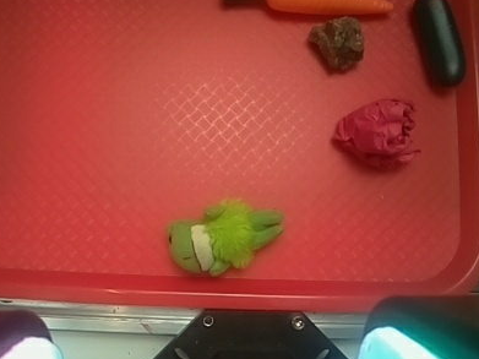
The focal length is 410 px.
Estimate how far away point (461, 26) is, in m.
0.291
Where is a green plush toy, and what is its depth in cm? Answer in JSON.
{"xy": [223, 235], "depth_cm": 25.5}
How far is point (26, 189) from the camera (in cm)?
29.4
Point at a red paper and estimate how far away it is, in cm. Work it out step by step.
Position in the image: (377, 131)
Edge pixels: (332, 140), (412, 130)
Apparent size = √((412 − 332)² + (140 − 130)²) = 81 px
Real size ≈ 5.2 cm
Distance from the camera = focal length × real size / apparent size = 410 × 5.2 / 81 = 26.3 cm
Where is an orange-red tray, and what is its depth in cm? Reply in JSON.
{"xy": [96, 93], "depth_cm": 30.1}
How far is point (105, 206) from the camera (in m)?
0.292
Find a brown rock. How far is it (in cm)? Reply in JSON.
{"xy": [337, 44], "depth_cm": 27.4}
